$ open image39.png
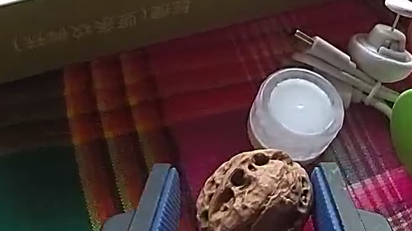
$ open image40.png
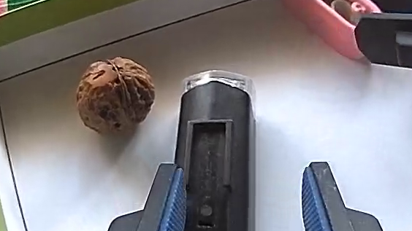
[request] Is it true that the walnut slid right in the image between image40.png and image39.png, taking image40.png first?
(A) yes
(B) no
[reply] A
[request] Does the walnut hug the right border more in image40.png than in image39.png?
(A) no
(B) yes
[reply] A
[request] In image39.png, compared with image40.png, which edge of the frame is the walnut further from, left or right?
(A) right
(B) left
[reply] B
